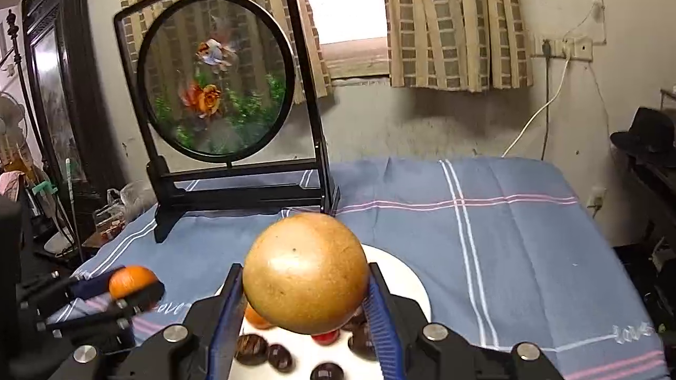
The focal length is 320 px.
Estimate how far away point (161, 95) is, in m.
0.529
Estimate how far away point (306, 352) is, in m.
0.317
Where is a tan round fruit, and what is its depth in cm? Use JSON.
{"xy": [306, 272], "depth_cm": 10.4}
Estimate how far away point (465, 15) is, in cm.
72.2
